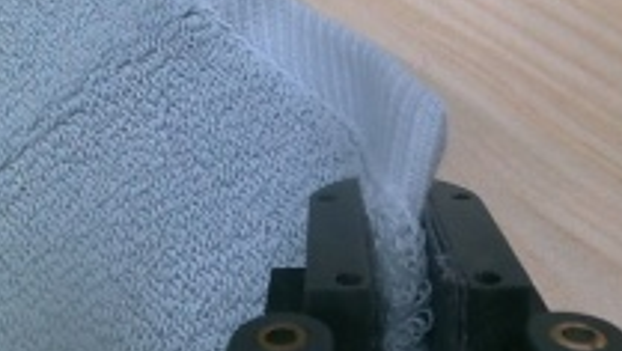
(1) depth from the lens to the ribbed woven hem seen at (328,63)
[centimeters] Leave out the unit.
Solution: 13.0
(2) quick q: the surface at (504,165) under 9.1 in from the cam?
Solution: yes
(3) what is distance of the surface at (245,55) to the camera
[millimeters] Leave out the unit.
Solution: 137
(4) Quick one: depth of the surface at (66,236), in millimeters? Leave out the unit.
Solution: 114
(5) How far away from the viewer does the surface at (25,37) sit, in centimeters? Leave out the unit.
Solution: 15.5
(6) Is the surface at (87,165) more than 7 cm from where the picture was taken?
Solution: yes
